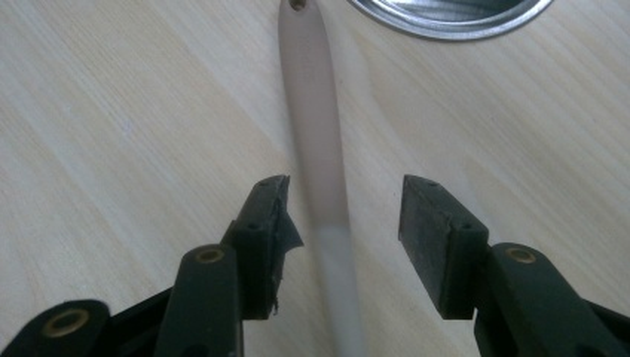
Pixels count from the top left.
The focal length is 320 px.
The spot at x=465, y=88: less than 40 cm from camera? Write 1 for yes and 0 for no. 1
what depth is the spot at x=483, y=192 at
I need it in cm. 17.6
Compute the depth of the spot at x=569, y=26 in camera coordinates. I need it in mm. 187
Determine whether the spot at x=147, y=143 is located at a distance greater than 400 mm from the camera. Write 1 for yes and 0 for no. 0
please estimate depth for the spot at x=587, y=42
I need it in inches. 7.3
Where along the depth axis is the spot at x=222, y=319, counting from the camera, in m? 0.053
